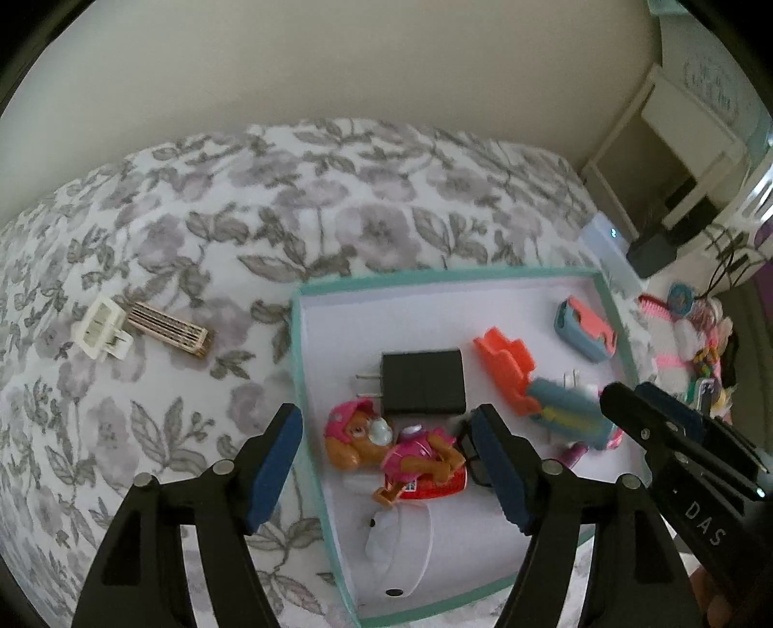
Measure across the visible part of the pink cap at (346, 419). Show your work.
True size ≈ 3.1 cm
Edge pixels: (330, 437), (367, 398)
Apparent size = sqrt((367 - 330)^2 + (437 - 398)^2) = 54 px
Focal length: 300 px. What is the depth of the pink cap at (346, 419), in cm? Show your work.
Depth = focal length * true size / apparent size = 300 * 3.1 / 54 = 17.2 cm
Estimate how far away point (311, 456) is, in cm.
16.0
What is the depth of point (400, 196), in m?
0.270
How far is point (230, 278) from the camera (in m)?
0.213
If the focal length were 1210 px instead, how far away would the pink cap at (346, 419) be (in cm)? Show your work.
Depth = focal length * true size / apparent size = 1210 * 3.1 / 54 = 69.5 cm
